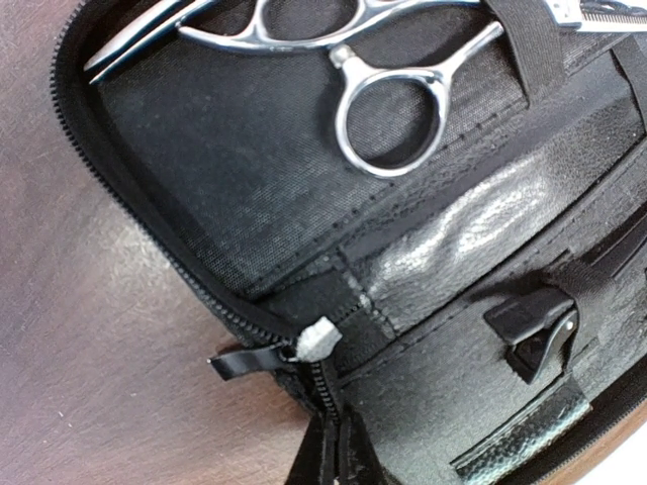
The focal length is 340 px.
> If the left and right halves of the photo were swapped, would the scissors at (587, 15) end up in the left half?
yes
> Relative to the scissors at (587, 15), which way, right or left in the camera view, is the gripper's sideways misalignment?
left
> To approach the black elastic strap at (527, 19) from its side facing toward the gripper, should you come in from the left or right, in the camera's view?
left
